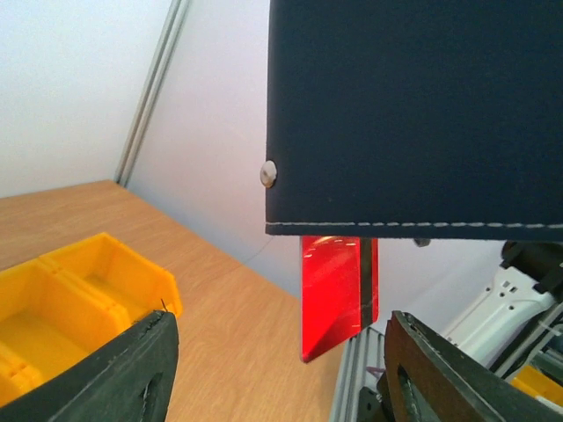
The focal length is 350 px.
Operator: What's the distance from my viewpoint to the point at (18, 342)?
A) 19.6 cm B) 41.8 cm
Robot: B
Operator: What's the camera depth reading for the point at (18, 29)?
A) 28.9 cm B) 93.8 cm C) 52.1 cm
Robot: C
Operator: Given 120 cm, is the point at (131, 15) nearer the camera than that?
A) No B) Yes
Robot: B
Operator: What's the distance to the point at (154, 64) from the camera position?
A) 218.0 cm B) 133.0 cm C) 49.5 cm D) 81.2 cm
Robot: D
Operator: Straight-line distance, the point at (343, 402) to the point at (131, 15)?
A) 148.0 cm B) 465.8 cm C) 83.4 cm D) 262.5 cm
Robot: C
